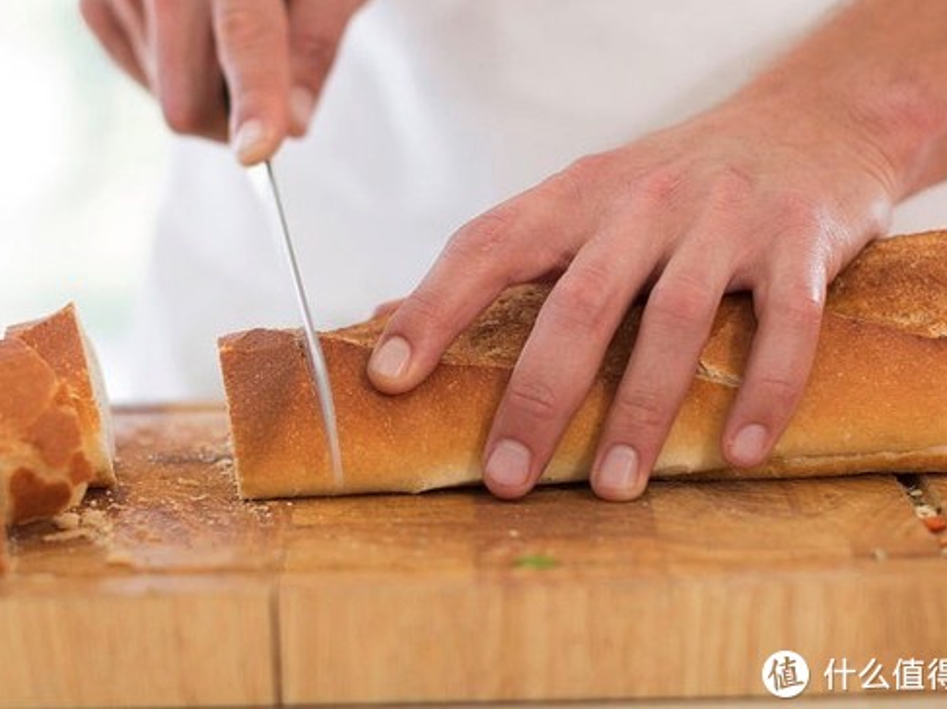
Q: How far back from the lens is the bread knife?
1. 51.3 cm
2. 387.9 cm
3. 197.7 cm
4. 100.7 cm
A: 4
